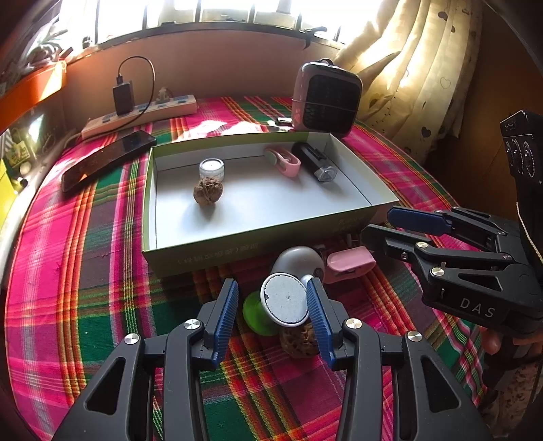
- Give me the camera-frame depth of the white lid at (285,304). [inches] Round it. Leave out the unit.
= 4
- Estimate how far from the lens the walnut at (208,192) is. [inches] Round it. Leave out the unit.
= 7
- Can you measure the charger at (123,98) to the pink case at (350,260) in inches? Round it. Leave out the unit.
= 18
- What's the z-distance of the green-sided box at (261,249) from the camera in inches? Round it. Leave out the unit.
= 6
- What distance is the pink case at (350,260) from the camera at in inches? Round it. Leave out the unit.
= 6
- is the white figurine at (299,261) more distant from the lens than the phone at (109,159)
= no
